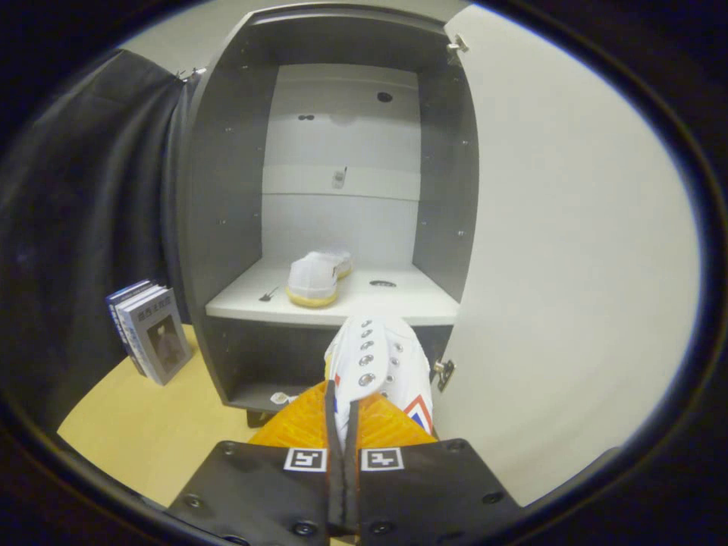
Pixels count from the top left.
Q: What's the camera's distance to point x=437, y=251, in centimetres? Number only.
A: 43.1
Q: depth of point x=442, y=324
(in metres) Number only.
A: 0.308
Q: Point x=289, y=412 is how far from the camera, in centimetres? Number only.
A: 9.7
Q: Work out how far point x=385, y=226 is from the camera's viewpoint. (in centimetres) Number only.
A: 53.9
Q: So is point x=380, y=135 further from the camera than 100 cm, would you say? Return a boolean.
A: false
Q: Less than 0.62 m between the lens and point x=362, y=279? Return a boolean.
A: true
